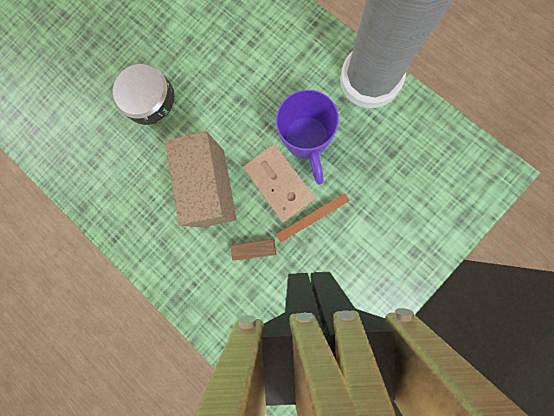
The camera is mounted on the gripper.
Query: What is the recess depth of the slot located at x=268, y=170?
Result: 0.6 centimeters.
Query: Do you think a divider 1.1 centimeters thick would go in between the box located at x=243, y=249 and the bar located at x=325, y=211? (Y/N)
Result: N.
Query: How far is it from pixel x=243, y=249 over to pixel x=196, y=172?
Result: 12.4 centimeters.
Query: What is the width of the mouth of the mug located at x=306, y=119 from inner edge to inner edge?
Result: 7.5 centimeters.
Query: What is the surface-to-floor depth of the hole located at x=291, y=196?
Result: 0.7 centimeters.
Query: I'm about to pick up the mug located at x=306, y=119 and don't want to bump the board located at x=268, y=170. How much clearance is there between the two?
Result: 1.0 centimeters.
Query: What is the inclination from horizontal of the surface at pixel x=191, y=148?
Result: 0 degrees.
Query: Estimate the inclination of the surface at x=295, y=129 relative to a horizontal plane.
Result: 0 degrees.
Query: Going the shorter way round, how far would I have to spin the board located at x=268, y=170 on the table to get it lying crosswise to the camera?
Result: 54 degrees.
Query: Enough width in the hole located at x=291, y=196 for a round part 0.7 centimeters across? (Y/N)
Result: Y.
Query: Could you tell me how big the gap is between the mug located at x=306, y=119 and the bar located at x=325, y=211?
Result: 3.1 centimeters.
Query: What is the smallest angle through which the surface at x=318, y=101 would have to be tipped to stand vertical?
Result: 5 degrees.
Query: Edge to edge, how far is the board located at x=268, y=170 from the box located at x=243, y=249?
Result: 2.6 centimeters.
